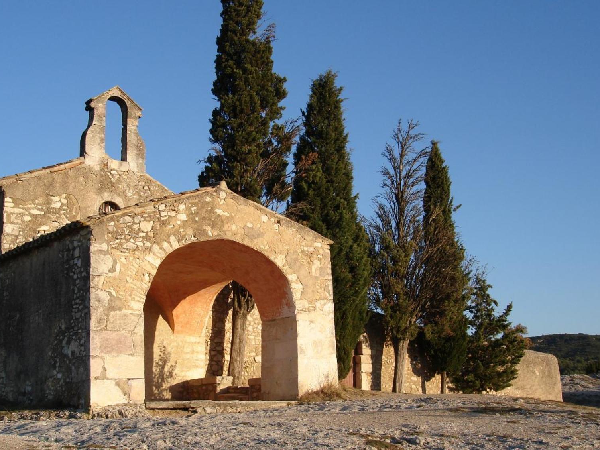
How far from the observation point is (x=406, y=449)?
8531 millimetres

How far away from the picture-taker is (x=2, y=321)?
47.9ft

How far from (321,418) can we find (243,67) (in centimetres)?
1142

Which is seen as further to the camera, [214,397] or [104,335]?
[214,397]

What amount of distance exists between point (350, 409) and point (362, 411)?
283 millimetres

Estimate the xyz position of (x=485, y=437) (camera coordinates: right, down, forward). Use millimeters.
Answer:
(2305, 2644, 9413)

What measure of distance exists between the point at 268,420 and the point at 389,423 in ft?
5.50

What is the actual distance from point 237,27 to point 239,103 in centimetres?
234

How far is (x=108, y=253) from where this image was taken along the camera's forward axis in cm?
1227

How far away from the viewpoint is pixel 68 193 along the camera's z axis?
16.5 metres

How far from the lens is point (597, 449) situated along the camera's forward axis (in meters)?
9.14

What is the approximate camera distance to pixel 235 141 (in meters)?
18.9

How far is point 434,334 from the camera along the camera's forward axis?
22.7 metres

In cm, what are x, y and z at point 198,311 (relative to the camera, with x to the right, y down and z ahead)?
(-245, 210, 1800)

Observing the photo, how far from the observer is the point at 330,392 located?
14443 mm

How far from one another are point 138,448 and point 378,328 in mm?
14656

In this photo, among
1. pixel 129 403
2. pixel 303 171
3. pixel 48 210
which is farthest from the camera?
pixel 303 171

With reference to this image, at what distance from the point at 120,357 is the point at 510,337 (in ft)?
49.3

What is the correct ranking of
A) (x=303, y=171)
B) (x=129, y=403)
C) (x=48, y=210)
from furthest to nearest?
(x=303, y=171), (x=48, y=210), (x=129, y=403)

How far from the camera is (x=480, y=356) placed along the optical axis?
77.9 ft

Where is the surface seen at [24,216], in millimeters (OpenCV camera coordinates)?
(-5840, -178, 15707)

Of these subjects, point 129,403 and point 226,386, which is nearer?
point 129,403

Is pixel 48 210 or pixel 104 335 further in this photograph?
pixel 48 210
